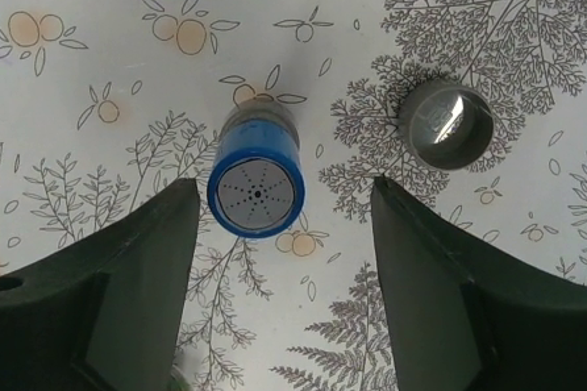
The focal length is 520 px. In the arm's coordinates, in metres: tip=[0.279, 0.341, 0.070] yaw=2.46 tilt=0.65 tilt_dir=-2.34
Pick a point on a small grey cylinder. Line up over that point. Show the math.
Small grey cylinder: pixel (448, 124)
Going straight down, the gripper lands at: (283, 189)
Offset right in the picture ≈ 0.065 m
Offset up in the picture ≈ 0.007 m
Picture right, in the arm's axes = (cos(yaw), sin(yaw)) = (cos(2.46), sin(2.46)) = (-0.777, 0.630)
Picture up, in the arm's axes = (-sin(yaw), cos(yaw)) = (-0.630, -0.777)
Move = offset right × picture right + offset up × picture up = 0.065 × (-0.777, 0.630) + 0.007 × (-0.630, -0.777) = (-0.055, 0.036) m
Goal = tip + move = (0.279, 0.341) + (-0.055, 0.036) = (0.224, 0.377) m
Distance to move = √((-0.055)² + 0.036²) = 0.066 m
Lined up before the move (within 0.02 m)? 0.066 ≥ 0.02, so no
